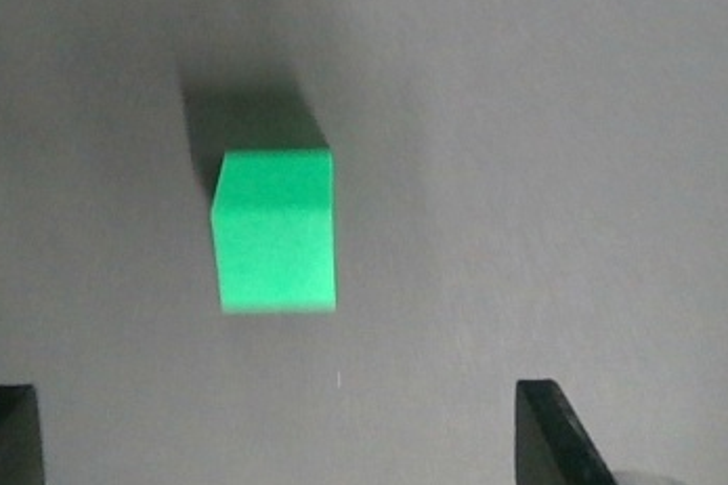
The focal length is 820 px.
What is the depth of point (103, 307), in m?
0.293
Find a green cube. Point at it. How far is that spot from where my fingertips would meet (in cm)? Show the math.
Where the fingertips would meet: pixel (280, 436), depth ≈ 16.4 cm
Green cube: pixel (271, 215), depth ≈ 23.7 cm
Forward = object depth - fingertip depth = 23.7 - 16.4 = 7.3 cm
Right of the fingertips ≈ -0.7 cm
Down from the fingertips ≈ -3.7 cm
Distance = √(forward² + right² + down²) = √(7.3² + (-0.7)² + (-3.7)²) = 8.2 cm
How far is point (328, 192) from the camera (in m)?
0.245
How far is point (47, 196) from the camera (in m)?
0.271
